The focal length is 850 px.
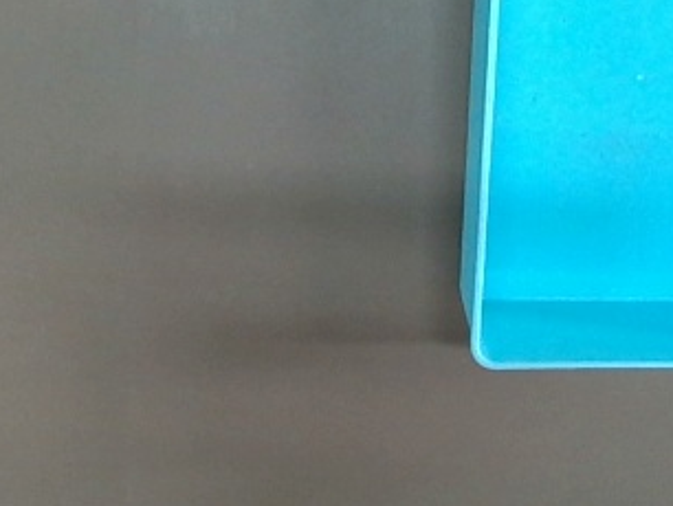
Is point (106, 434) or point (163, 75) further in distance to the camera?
point (106, 434)

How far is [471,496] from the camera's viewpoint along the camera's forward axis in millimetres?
624

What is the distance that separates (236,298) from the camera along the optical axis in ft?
1.92

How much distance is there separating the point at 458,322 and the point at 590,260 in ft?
0.32

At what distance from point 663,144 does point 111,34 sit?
0.36 meters

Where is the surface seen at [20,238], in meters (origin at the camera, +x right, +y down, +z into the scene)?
(-0.215, -0.010, 0.570)

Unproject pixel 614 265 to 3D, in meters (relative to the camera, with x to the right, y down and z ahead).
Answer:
(0.187, 0.008, 0.583)

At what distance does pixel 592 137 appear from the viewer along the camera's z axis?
0.56 metres

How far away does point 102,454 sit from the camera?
61.0 centimetres

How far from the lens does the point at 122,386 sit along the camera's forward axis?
597 millimetres

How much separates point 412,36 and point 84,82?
0.21 m

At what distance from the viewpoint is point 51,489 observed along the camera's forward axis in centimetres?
61.6

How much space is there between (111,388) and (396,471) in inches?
8.46

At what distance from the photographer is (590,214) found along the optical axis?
574mm

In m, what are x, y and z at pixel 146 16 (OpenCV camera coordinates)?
(-0.121, -0.150, 0.537)

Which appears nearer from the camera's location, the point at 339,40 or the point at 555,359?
the point at 555,359

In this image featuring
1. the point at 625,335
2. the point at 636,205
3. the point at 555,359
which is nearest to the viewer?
the point at 555,359

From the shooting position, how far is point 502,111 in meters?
0.56

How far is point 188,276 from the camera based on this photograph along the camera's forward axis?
0.58 m

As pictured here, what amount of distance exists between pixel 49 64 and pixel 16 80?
0.02 m

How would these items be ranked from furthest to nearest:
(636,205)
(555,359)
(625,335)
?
(636,205) > (625,335) > (555,359)

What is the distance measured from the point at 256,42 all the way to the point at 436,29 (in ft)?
0.38
